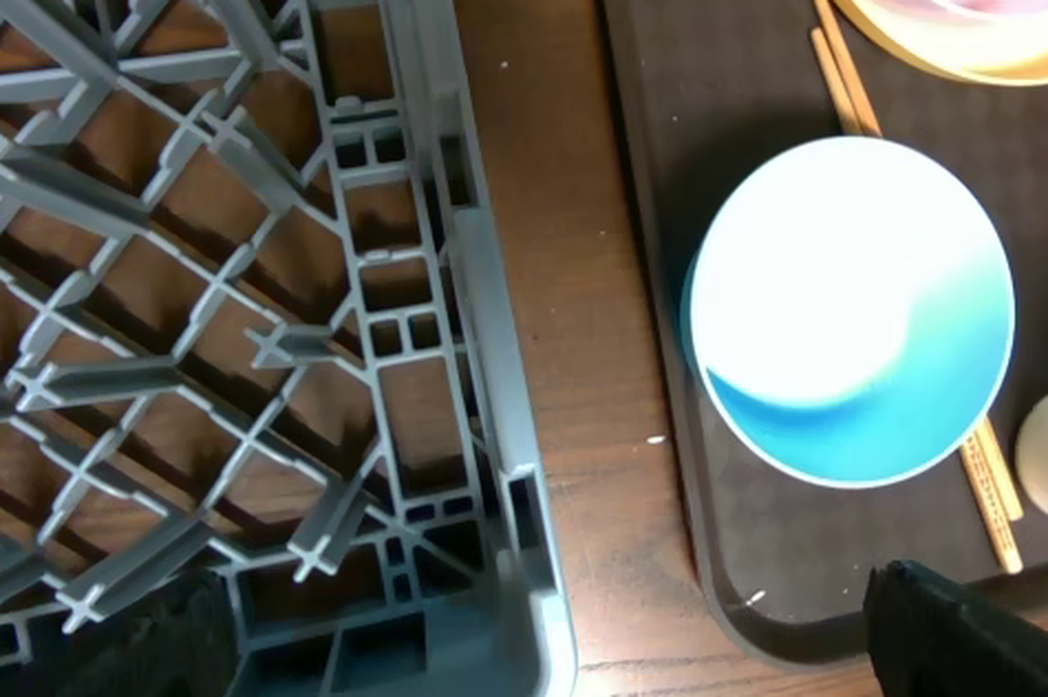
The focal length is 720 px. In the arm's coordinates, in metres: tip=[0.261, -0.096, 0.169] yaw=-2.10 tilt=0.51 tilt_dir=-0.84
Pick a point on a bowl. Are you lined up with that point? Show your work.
Bowl: pixel (850, 290)
Where the gripper would land: (462, 456)
Offset right in the image ≈ 0.155 m
Offset up in the image ≈ 0.064 m
Image right, in the arm's axes = (cos(yaw), sin(yaw)) = (cos(-2.10), sin(-2.10)) = (-0.505, -0.863)
Image up, in the arm's axes = (-sin(yaw), cos(yaw)) = (0.863, -0.505)
Move = offset right · image right + offset up · image up = 0.155 · (-0.505, -0.863) + 0.064 · (0.863, -0.505) = (-0.023, -0.166) m
Target = tip + move = (0.261, -0.096) + (-0.023, -0.166) = (0.238, -0.262) m
Distance to move = √((-0.023)² + (-0.166)²) = 0.168 m
Lined up (within 0.02 m)? 0.168 ≥ 0.02, so no
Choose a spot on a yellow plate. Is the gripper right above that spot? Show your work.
Yellow plate: pixel (1040, 49)
Where the gripper would land: (462, 456)
Offset right in the image ≈ 0.236 m
Offset up in the image ≈ 0.166 m
Image right, in the arm's axes = (cos(yaw), sin(yaw)) = (cos(-2.10), sin(-2.10)) = (-0.505, -0.863)
Image up, in the arm's axes = (-sin(yaw), cos(yaw)) = (0.863, -0.505)
Move = offset right · image right + offset up · image up = 0.236 · (-0.505, -0.863) + 0.166 · (0.863, -0.505) = (0.024, -0.287) m
Target = tip + move = (0.261, -0.096) + (0.024, -0.287) = (0.285, -0.383) m
Distance to move = √(0.024² + (-0.287)²) = 0.288 m
Lined up (within 0.02 m)? 0.288 ≥ 0.02, so no
